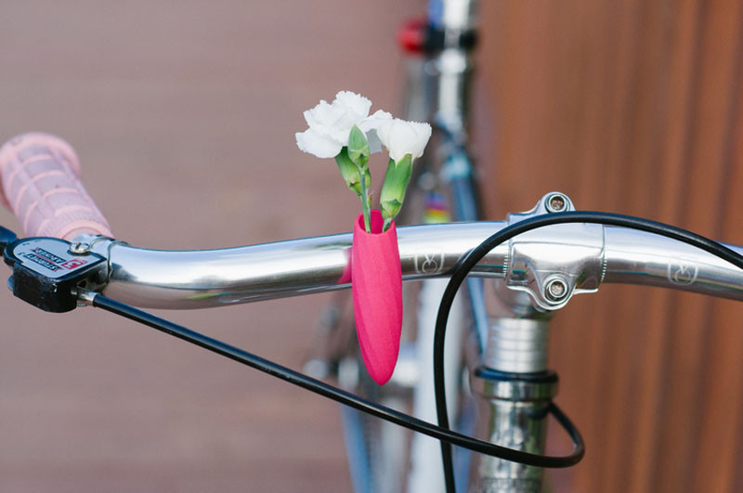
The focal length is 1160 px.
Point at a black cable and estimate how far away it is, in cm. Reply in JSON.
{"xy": [348, 395], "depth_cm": 50.2}
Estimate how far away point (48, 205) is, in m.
0.56
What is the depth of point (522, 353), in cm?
57.7
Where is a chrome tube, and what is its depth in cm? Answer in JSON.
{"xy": [281, 266], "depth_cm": 51.9}
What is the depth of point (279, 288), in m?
0.52
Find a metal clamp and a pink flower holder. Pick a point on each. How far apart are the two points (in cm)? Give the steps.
Metal clamp: at (554, 256), depth ~ 51.7 cm
Pink flower holder: at (377, 295), depth ~ 48.7 cm
Difference across the image ~ 8.1 cm
Depth difference = 51.7 - 48.7 = 3.0 cm
Distance = sqrt(difference across the image**2 + depth difference**2) = sqrt(8.1**2 + 3.0**2) = 8.6 cm
